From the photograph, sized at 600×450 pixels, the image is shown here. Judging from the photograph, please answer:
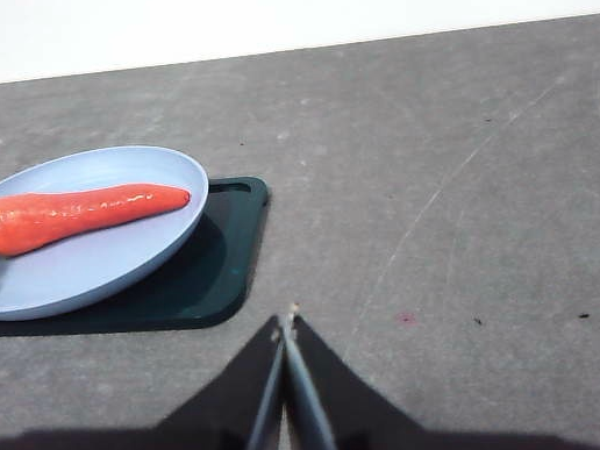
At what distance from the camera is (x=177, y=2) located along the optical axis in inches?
26.89

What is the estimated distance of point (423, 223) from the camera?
350mm

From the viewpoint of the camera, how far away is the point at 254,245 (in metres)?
0.349

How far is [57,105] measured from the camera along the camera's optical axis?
0.645m

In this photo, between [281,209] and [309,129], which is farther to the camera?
[309,129]

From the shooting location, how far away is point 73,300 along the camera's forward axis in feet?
0.944

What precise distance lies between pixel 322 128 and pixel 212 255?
0.202 m

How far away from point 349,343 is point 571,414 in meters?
0.103

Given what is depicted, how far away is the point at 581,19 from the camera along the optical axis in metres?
0.645

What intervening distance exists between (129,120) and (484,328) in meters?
0.448

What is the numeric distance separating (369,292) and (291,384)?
7.77 inches

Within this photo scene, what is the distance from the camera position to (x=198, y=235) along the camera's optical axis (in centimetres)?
36.7

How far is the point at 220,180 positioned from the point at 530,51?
1.258 feet

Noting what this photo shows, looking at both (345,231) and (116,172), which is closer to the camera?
(345,231)

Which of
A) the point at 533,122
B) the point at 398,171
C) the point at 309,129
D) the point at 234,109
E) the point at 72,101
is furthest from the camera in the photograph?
the point at 72,101

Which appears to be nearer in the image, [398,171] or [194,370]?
[194,370]

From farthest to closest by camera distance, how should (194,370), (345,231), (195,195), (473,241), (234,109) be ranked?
(234,109) > (195,195) > (345,231) > (473,241) > (194,370)

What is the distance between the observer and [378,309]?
292mm

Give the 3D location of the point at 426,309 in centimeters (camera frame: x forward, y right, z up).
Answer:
(28.8, 6.9, -4.6)

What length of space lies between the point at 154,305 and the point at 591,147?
13.17 inches

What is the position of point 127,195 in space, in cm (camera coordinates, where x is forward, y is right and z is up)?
(37.2, -12.3, 2.1)

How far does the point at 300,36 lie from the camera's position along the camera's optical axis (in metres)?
0.697

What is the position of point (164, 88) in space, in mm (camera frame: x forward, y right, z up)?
(648, -168, 169)
